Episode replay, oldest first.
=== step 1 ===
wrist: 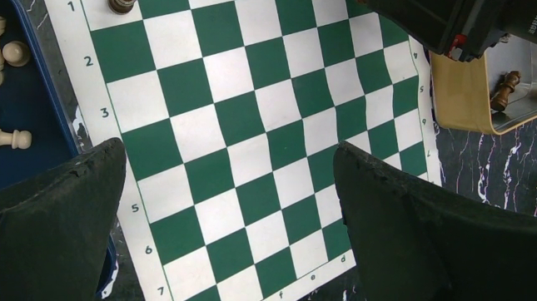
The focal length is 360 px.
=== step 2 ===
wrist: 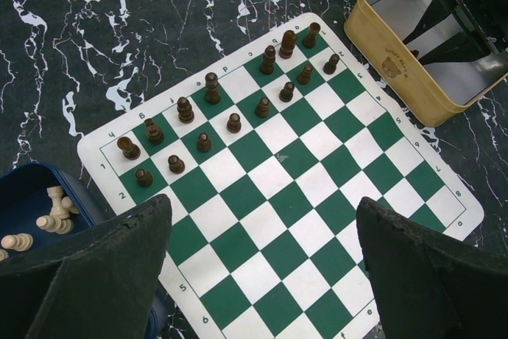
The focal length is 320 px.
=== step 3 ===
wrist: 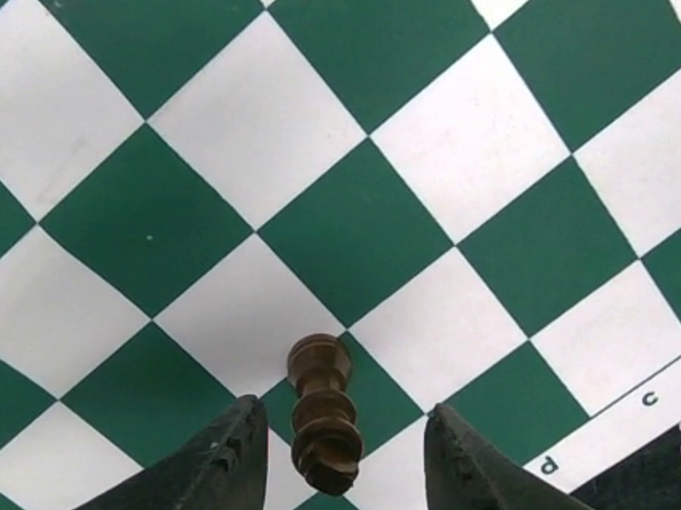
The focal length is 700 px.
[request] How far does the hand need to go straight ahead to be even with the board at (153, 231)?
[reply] Estimated 48mm.
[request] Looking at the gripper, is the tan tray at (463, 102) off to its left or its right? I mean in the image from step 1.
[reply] Looks like right.
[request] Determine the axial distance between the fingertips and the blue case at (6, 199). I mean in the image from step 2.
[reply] Close to 78mm.
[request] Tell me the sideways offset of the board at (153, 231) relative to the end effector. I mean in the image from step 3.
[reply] 48mm to the left to line up with the board at (153, 231).
